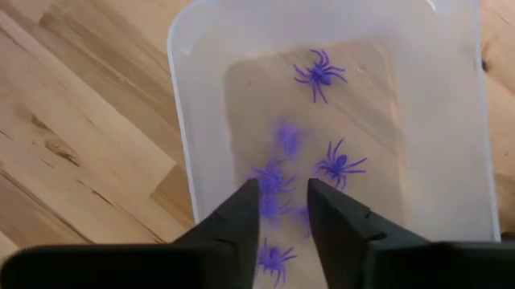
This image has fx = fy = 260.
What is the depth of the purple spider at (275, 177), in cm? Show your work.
Real size: about 2.2 cm
Edge pixels: (269, 162), (281, 192)
Size in the image = sqrt((281 - 269)^2 + (192 - 162)^2) = 32 px
Depth = focal length * real size / size in the image = 260 * 2.2 / 32 = 17.9 cm
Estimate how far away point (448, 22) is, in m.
0.166
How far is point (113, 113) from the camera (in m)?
0.187
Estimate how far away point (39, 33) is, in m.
0.188
